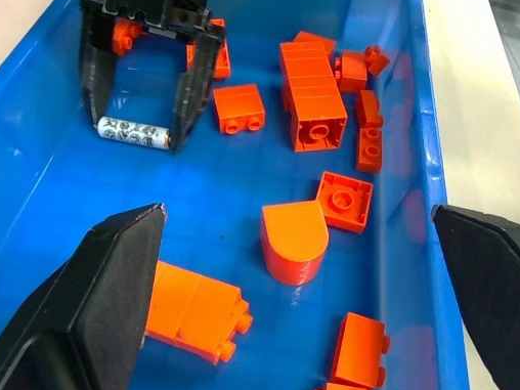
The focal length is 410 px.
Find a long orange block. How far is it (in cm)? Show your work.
Pixel: (363, 340)
Endpoints: (356, 386), (368, 319)
Span in the image = √((368 - 356)² + (386 - 319)²) = 68 px
Physical span ≈ 3.0 cm
Depth = focal length × physical span / span in the image = 410 × 3.0 / 68 = 18.1 cm
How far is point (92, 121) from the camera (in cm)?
25.0
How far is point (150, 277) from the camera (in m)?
0.089
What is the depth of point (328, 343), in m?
0.192
